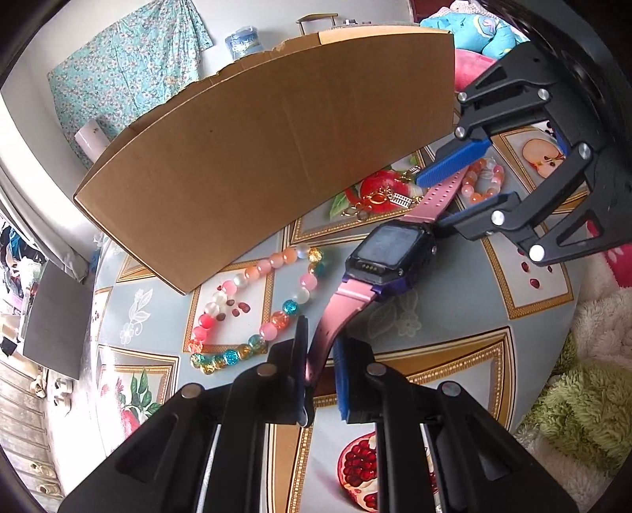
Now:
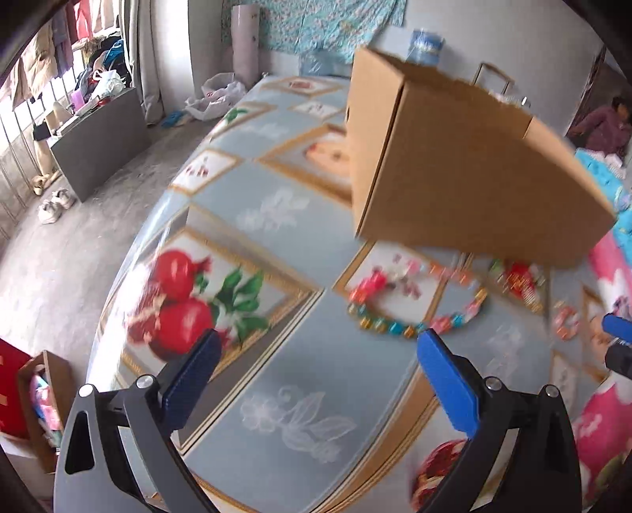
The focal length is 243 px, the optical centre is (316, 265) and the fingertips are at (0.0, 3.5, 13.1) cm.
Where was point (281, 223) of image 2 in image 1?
[142, 321]
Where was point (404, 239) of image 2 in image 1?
[221, 265]
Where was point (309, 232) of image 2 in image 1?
[157, 315]
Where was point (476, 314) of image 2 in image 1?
[318, 281]
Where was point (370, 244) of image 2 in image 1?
[197, 292]
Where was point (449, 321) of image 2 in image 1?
[281, 314]
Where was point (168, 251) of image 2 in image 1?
[103, 387]
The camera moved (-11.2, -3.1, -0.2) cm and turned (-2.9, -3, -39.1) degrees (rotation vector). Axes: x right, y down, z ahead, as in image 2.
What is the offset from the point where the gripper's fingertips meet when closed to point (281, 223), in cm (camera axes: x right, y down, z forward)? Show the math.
Same point in image 1: (142, 321)
Lens distortion: too large to triangulate
Estimated depth ~ 17.8 cm
Right of the camera = (x - centre x) * depth / focal length = (281 - 316) * 17.8 / 243 = -2.6 cm
Down from the camera = (y - centre y) * depth / focal length = (223 - 265) * 17.8 / 243 = -3.1 cm
From the fingertips = (right, down, depth) - fingertips = (-2.6, -3.1, 17.8) - (0.0, 3.5, 13.1) = (-2.6, -6.6, 4.7) cm
Between the fingers? no
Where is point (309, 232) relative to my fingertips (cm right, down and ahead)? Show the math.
Same point in image 1: (157, 315)
Lens distortion: too large to triangulate
Estimated depth ~ 17.6 cm
Right of the camera = (x - centre x) * depth / focal length = (309 - 316) * 17.6 / 243 = -0.5 cm
Down from the camera = (y - centre y) * depth / focal length = (232 - 265) * 17.6 / 243 = -2.4 cm
From the fingertips = (right, down, depth) - fingertips = (-0.5, -2.4, 17.6) - (0.0, 3.5, 13.1) = (-0.5, -5.9, 4.5) cm
Between the fingers? no
